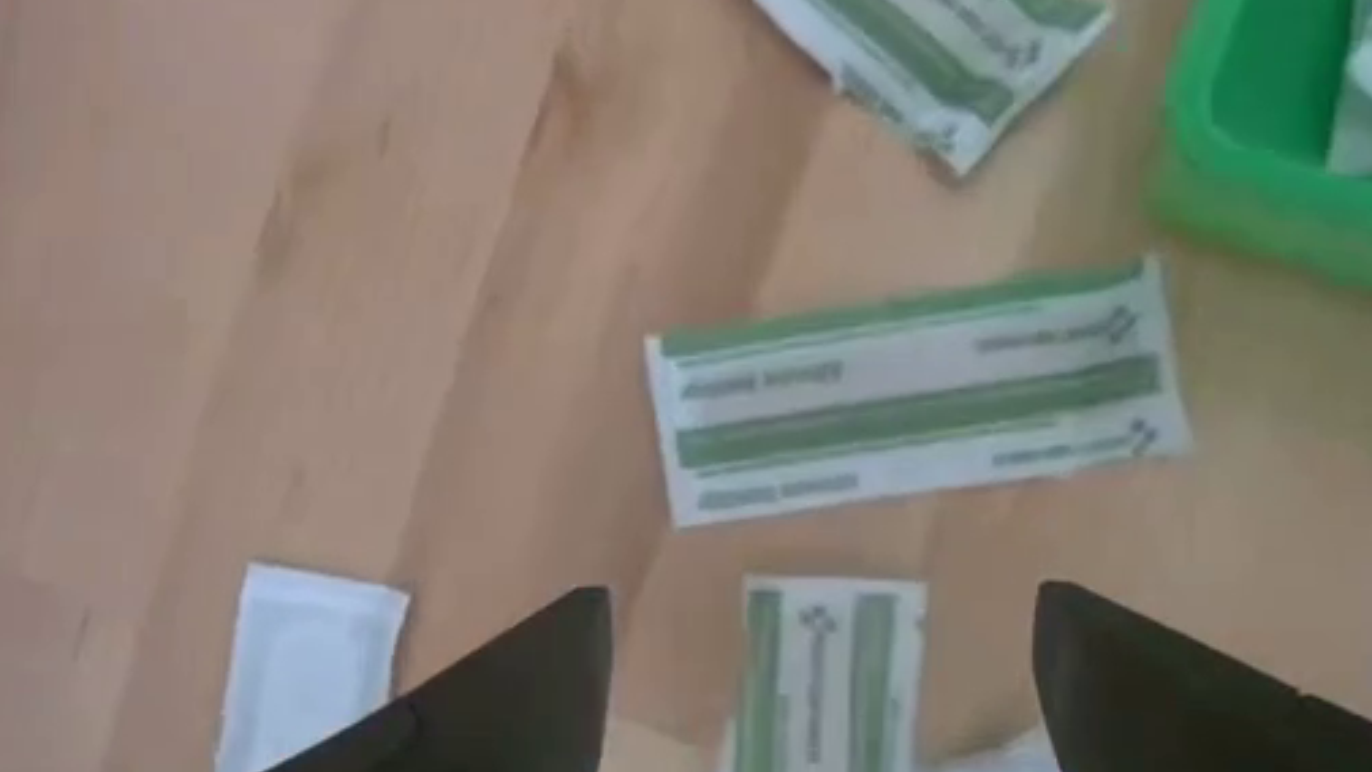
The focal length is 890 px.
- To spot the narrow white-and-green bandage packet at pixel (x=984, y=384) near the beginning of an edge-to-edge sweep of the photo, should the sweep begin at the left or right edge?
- right
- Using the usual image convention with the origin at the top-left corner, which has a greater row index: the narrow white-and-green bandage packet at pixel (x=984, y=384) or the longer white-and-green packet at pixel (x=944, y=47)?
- the narrow white-and-green bandage packet
